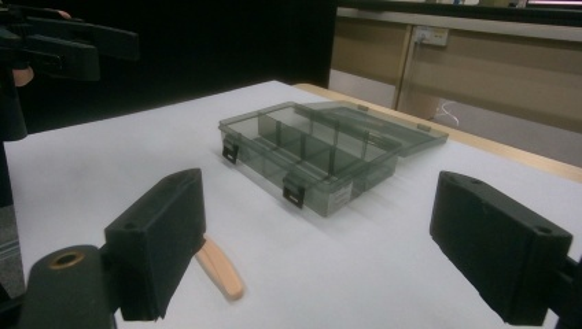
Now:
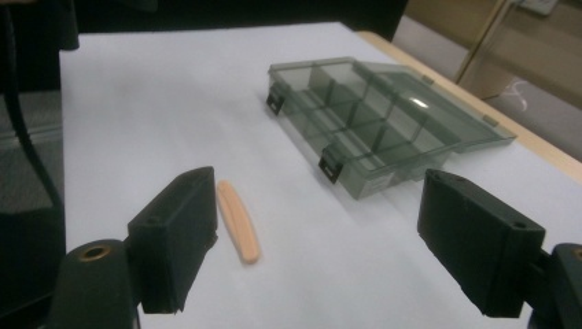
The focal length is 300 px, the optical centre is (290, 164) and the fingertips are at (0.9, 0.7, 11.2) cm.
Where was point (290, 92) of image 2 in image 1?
[242, 139]
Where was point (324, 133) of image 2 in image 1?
[282, 167]
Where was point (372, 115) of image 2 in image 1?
[322, 145]
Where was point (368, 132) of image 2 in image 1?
[322, 159]
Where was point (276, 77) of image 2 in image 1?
[227, 130]
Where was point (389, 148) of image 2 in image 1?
[344, 168]
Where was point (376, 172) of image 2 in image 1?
[335, 184]
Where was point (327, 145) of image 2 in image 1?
[286, 174]
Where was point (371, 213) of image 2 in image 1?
[342, 226]
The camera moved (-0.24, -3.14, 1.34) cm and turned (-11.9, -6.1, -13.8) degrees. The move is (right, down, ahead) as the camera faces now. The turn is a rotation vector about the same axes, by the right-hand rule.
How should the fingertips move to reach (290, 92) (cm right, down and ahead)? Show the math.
Same point in image 1: (242, 139)
Lens distortion: small
With the camera's turn undone = (242, 139) rotated by (11.9, 6.1, 13.8) degrees = (288, 68)
Parallax in y = 68 − 92 = -24 px
Pixels from centre = 68 − 164 = -96 px
Depth = (focal length × move down − pixels from centre × move ahead) ÷ parallax = (300 × (-3.14) − (-96) × 1.34) ÷ (-24) = (-942 − (-128.64)) ÷ (-24) = -813.36 ÷ (-24) = 33.9 cm
Right of the camera = (x − centre x) × depth ÷ focal length = (290 − 290) × 33.9 ÷ 300 = 0.0 cm
Down from the camera = (y − centre y) × depth ÷ focal length = (92 − 164) × 33.9 ÷ 300 = -8.1 cm
From the fingertips = (right, down, depth) − fingertips = (0.0, -8.1, 33.9) − (0.9, 0.7, 11.2) = (-0.9, -8.8, 22.7) cm
Would closing now pinch that exact spot? no
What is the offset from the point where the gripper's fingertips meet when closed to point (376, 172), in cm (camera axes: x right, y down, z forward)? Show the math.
Same point in image 1: (335, 184)
Lens distortion: small
With the camera's turn undone = (335, 184) rotated by (11.9, 6.1, 13.8) degrees = (370, 136)
Parallax in y = 136 − 172 = -36 px
Pixels from centre = 136 − 164 = -28 px
Depth = (focal length × move down − pixels from centre × move ahead) ÷ parallax = (300 × (-3.14) − (-28) × 1.34) ÷ (-36) = (-942 − (-37.52)) ÷ (-36) = -904.48 ÷ (-36) = 25.1 cm
Right of the camera = (x − centre x) × depth ÷ focal length = (376 − 290) × 25.1 ÷ 300 = 7.2 cm
Down from the camera = (y − centre y) × depth ÷ focal length = (172 − 164) × 25.1 ÷ 300 = 0.7 cm
From the fingertips = (right, down, depth) − fingertips = (7.2, 0.7, 25.1) − (0.9, 0.7, 11.2) = (6.3, 0.0, 13.9) cm
Would closing now pinch that exact spot? no
